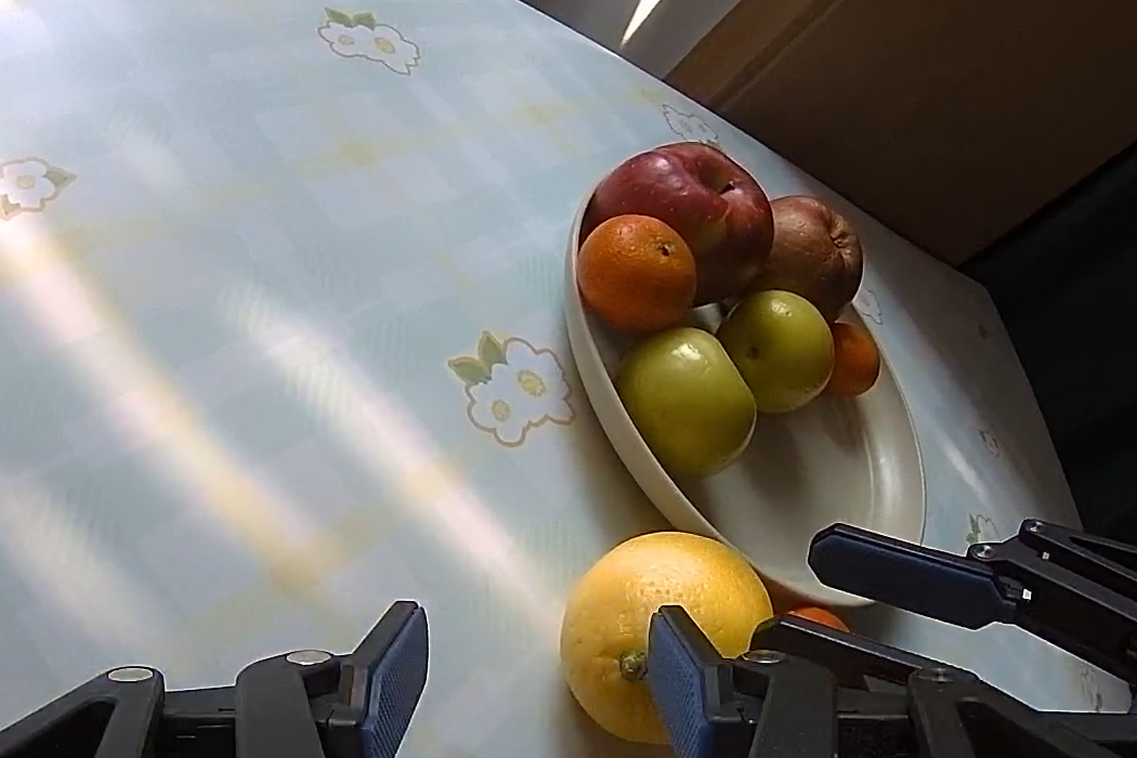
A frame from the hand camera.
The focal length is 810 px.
The green apple seen at x=687, y=397 width?
1.4 inches
For my depth test, please say which of the beige plate and the red apple seen at x=692, y=187 is the farther object.
the beige plate
Which has more distance from the camera: the brown apple seen at x=819, y=256 or the green apple seen at x=687, y=397?
the brown apple
What's the 3D distance the brown apple seen at x=819, y=256 to the red apple seen at x=692, y=187?
2.9 inches
